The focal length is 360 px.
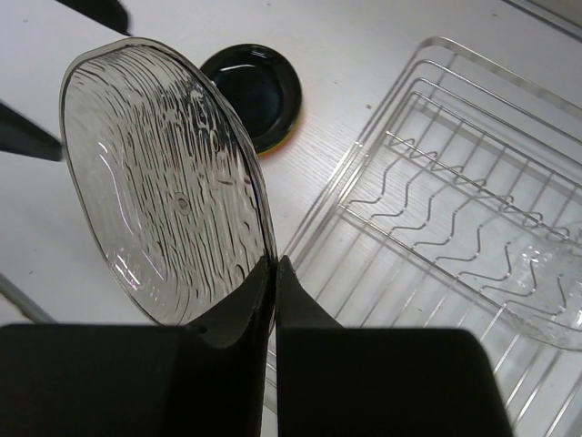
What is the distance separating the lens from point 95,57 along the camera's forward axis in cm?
15.9

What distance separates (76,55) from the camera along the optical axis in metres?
0.523

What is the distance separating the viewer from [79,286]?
0.484m

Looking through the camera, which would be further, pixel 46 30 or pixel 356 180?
pixel 46 30

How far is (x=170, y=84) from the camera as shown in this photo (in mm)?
151

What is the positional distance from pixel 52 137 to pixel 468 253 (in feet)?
1.420

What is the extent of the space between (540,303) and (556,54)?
0.317 m

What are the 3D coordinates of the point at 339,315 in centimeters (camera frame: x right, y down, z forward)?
(6.0, 11.4, 44.4)

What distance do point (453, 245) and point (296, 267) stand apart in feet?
0.642

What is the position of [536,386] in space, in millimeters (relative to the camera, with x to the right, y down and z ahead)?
(286, 189, 410)

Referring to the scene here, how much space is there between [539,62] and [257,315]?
54.1 centimetres

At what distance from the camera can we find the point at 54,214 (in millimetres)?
499

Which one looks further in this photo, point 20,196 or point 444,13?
point 20,196

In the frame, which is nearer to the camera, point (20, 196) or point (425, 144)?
point (425, 144)

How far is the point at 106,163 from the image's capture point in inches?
7.66

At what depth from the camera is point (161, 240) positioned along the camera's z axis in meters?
0.201

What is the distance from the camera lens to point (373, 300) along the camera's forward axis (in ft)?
1.446

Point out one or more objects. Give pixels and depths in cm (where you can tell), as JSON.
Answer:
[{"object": "dish rack", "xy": [436, 209], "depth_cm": 44.4}, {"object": "clear plate", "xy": [164, 182]}]
